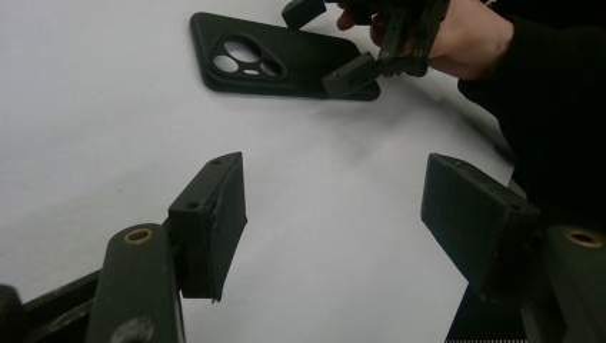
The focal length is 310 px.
closer: the surface at (132, 103) or the surface at (519, 290) = surface at (519, 290)
measured depth of the surface at (458, 257) (cm) = 8.8
the surface at (145, 155) z-depth (cm) = 17.3
the surface at (9, 146) distance from lens (cm) = 14.6
the surface at (455, 309) depth (cm) = 21.1
